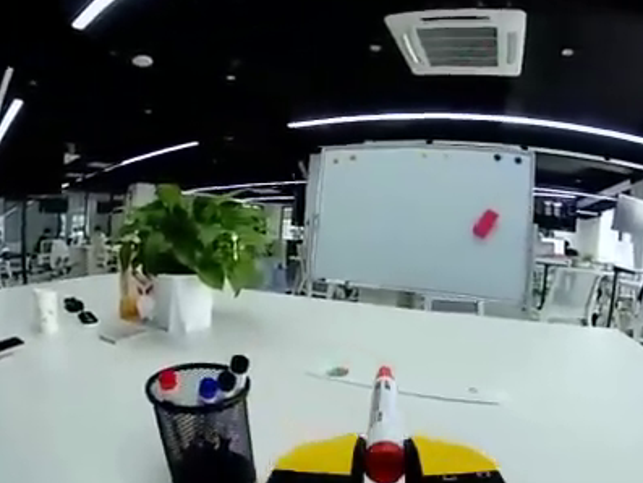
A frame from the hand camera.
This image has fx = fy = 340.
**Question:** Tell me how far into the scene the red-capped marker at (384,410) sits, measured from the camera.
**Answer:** 0.12 m.

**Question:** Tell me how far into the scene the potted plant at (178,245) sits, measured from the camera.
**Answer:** 0.65 m.

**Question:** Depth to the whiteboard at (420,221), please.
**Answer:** 1.30 m.

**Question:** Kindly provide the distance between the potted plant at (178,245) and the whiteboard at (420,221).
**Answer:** 0.94 m.

